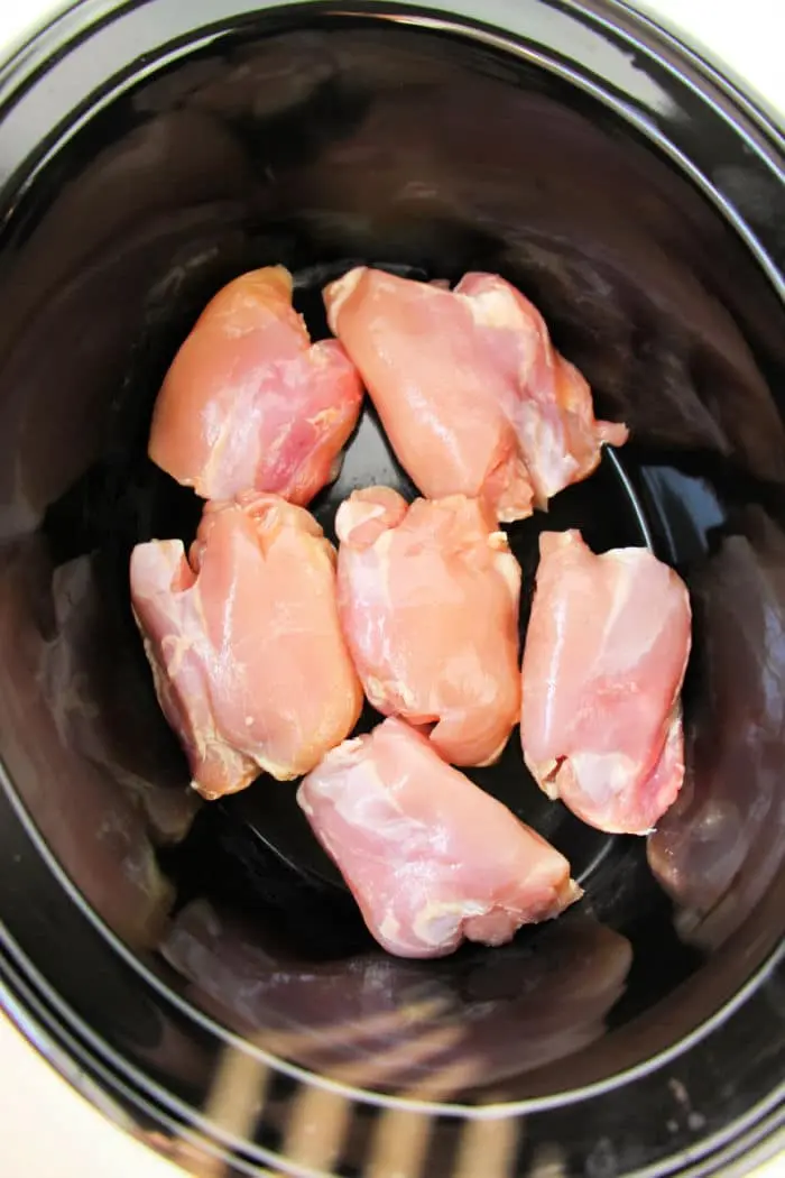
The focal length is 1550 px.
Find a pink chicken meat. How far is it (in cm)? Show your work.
Location: (246, 643)
Edges: (224, 502), (269, 773)
Apparent span = sqrt((269 - 224)^2 + (773 - 502)^2) = 275 px
Physical span ≈ 10.0 cm
Depth = focal length * physical span / apparent span = 1550 * 10.0 / 275 = 56.4 cm
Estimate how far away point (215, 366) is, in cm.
57.3
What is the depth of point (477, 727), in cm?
56.8
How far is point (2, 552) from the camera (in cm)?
50.6
